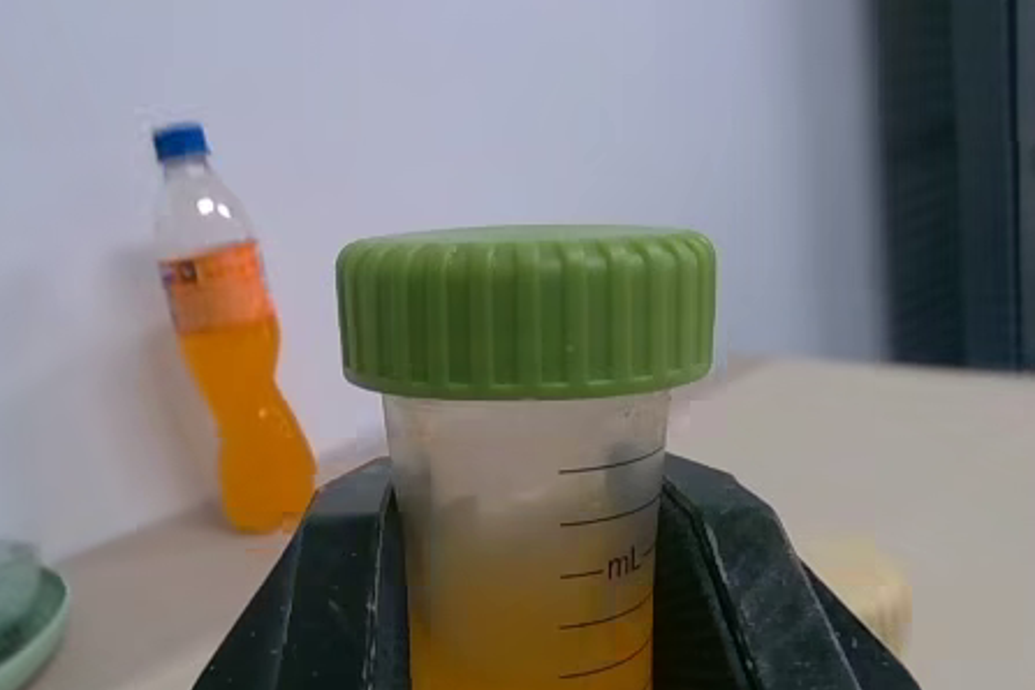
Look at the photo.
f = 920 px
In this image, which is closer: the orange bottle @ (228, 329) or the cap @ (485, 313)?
Looks like the cap.

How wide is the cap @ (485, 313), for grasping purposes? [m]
The cap @ (485, 313): about 0.014 m.

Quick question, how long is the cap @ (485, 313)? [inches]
Maybe 1.3 in.

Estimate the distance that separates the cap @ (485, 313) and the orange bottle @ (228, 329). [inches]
I get 19.5 in.

